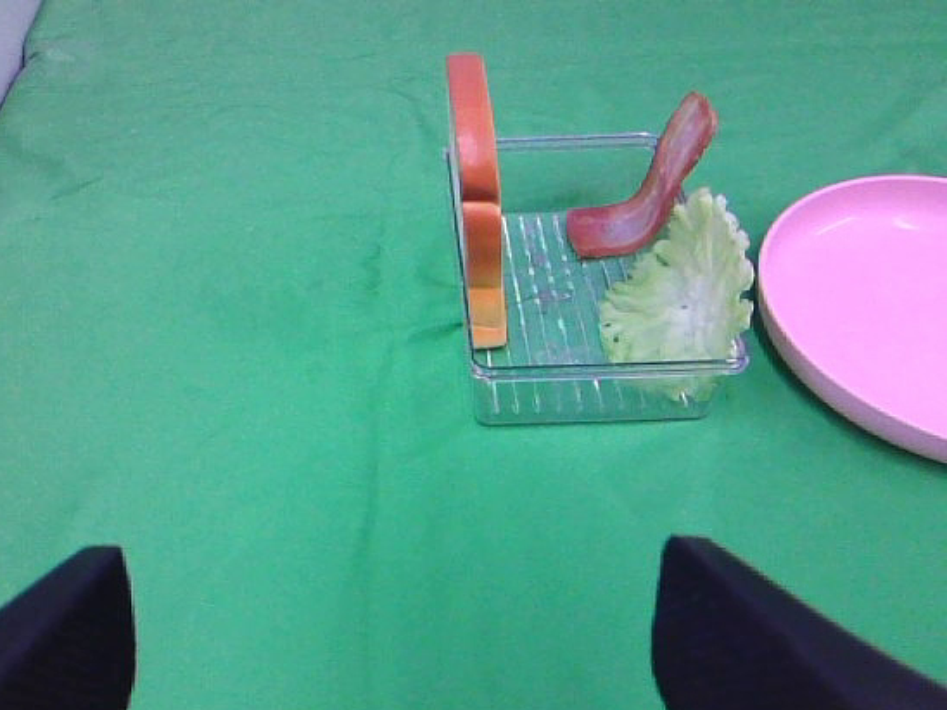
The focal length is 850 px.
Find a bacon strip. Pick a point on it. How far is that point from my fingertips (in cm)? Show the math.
Where the fingertips would meet: pixel (389, 601), depth ≈ 12.1 cm
Bacon strip: pixel (619, 228), depth ≈ 53.5 cm
Ahead = object depth − fingertip depth = 53.5 − 12.1 = 41.4 cm
Right of the fingertips ≈ 14.3 cm
Down from the fingertips ≈ -12.5 cm
Straight-line distance = √(ahead² + right² + down²) = √(41.4² + 14.3² + (-12.5)²) = 45.5 cm
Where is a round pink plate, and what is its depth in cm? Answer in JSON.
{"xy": [852, 259], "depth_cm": 50.8}
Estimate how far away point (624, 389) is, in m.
0.427
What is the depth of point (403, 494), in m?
0.416
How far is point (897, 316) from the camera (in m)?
0.478
